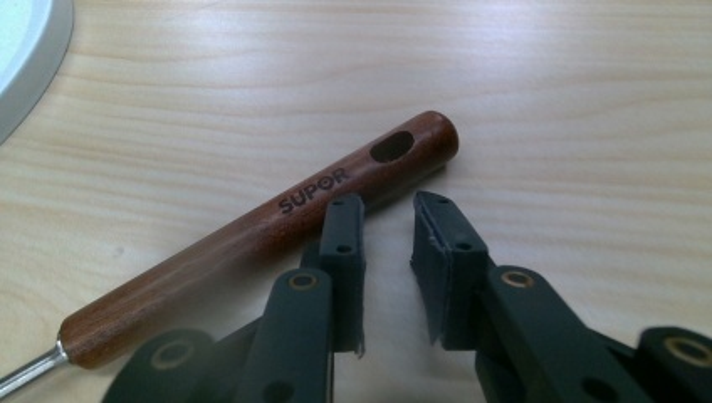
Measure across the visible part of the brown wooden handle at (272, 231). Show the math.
Physical size ~ 13.0 cm
Edge pixels: (66, 351), (453, 127)
Apparent size = sqrt((453 - 66)**2 + (351 - 127)**2) = 447 px
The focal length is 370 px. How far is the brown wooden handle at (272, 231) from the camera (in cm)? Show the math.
Depth = focal length * physical size / apparent size = 370 * 13.0 / 447 = 10.8 cm
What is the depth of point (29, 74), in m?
0.157
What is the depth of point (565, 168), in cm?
11.7
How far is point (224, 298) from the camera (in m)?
0.102
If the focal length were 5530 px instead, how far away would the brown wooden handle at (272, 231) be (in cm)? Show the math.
Depth = focal length * physical size / apparent size = 5530 * 13.0 / 447 = 160.8 cm
